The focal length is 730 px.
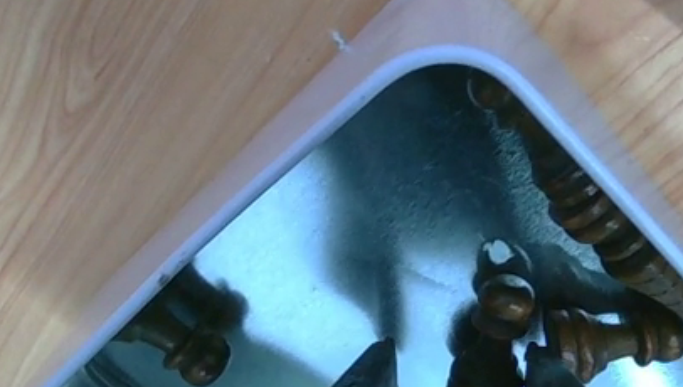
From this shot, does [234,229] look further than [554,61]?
Yes

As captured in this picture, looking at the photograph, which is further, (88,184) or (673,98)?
(88,184)

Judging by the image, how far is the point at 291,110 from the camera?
0.131 m

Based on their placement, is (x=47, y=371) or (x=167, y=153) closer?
(x=167, y=153)

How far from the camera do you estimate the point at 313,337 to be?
156 millimetres

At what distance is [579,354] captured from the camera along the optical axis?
0.445 feet

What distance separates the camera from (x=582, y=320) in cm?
14.0

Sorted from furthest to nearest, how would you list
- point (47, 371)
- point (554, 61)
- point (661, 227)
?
1. point (47, 371)
2. point (554, 61)
3. point (661, 227)

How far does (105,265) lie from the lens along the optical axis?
15.8 centimetres

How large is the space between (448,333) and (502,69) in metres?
0.085

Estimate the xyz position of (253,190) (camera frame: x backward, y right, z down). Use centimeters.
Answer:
(-8.8, -1.0, 0.0)

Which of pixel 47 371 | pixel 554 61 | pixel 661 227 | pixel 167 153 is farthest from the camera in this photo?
pixel 47 371

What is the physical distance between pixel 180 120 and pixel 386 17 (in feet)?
0.143

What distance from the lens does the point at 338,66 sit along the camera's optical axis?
11.8 centimetres

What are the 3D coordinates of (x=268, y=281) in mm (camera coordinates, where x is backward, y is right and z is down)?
(-152, -14, 18)

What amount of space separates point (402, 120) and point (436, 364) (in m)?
0.056

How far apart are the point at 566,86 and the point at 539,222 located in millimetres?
34

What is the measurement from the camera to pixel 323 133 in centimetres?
8.4

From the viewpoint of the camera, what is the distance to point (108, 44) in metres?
0.137

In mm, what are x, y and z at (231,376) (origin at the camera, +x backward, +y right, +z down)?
(-163, -24, 40)

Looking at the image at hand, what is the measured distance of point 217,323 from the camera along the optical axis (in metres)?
0.157

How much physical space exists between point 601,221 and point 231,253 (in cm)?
7.3

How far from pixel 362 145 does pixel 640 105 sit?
51 millimetres
